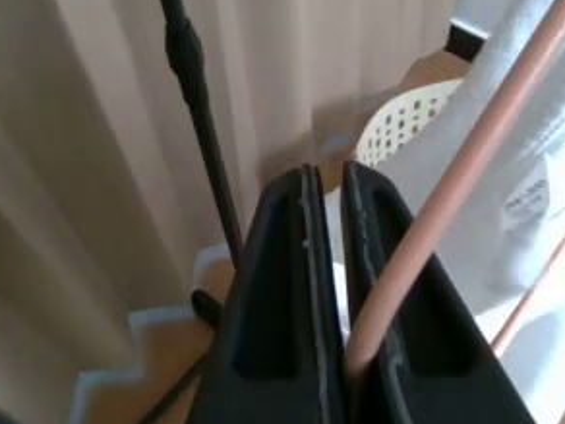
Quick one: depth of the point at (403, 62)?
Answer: 61.7 in.
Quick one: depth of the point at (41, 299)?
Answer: 37.5 in.
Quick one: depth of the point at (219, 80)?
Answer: 37.7 in.
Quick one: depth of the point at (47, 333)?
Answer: 41.0 in.
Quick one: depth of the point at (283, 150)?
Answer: 48.1 in.
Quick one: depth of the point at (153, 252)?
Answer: 44.1 in.
